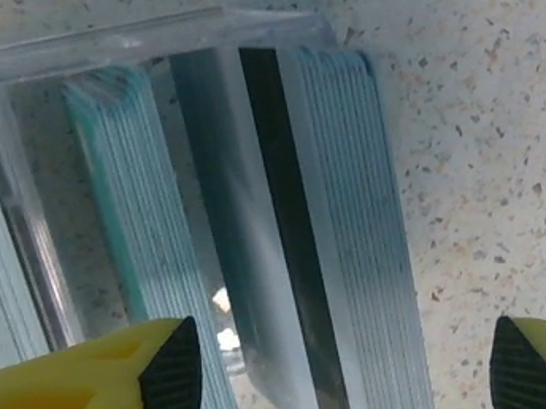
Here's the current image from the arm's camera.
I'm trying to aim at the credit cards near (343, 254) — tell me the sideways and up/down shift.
Left: 0.0 cm; up: 0.7 cm
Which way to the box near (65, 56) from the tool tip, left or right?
Left
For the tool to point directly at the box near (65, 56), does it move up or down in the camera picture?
Up
